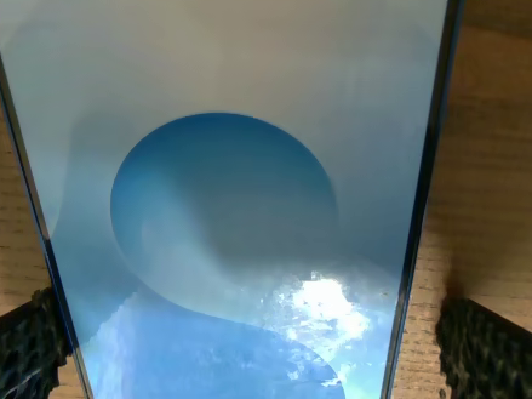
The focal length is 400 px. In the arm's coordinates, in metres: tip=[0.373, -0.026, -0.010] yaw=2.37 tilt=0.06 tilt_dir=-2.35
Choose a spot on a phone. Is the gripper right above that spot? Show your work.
Phone: at (230, 181)
Going straight down, the gripper lands at: (252, 320)
Gap right in the image ~ -0.004 m
Gap up in the image ~ 0.040 m
Image right, in the arm's axes = (cos(yaw), sin(yaw)) = (cos(2.37), sin(2.37)) = (-0.717, 0.697)
Image up, in the arm's axes = (-sin(yaw), cos(yaw)) = (-0.697, -0.717)
Move = gap right * image right + gap up * image up = -0.004 * (-0.717, 0.697) + 0.040 * (-0.697, -0.717) = (-0.025, -0.031) m
Goal = tip + move = (0.373, -0.026) + (-0.025, -0.031) = (0.348, -0.057) m
Length of the move = sqrt((-0.025)**2 + (-0.031)**2) = 0.040 m
Lined up (within 0.02 m)? 0.040 >= 0.02, so no
